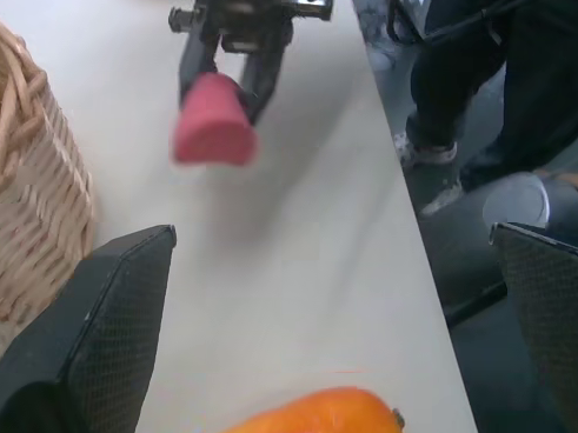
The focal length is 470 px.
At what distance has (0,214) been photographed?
0.548 ft

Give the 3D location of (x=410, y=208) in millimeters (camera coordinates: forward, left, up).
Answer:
(281, -72, 5)

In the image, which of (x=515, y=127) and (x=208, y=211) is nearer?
(x=208, y=211)

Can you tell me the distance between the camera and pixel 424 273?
10.07 inches

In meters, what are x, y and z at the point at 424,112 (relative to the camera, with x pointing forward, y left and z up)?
(1.084, -0.314, 0.243)

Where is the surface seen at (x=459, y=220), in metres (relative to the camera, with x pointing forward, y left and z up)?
(0.456, -0.166, -0.004)

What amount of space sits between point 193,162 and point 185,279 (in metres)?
0.066

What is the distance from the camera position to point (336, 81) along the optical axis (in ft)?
1.140

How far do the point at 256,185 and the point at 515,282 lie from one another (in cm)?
20.4

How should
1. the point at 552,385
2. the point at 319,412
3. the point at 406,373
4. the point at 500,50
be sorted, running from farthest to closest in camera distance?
the point at 500,50, the point at 406,373, the point at 319,412, the point at 552,385

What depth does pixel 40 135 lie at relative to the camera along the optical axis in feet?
0.611

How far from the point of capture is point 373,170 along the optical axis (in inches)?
11.73

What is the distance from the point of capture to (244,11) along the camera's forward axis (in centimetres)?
23.2

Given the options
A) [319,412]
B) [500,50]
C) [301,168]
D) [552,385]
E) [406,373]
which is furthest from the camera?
[500,50]

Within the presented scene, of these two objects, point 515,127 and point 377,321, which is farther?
point 515,127

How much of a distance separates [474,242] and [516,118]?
55.1 cm

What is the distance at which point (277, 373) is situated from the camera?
22.0 cm

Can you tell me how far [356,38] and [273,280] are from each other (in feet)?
0.769

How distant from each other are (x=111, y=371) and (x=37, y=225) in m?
0.146

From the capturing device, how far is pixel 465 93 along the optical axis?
0.987 m

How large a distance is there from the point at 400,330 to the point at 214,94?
0.147 m

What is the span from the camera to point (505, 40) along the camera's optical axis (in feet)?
2.721

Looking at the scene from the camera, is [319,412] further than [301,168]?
No
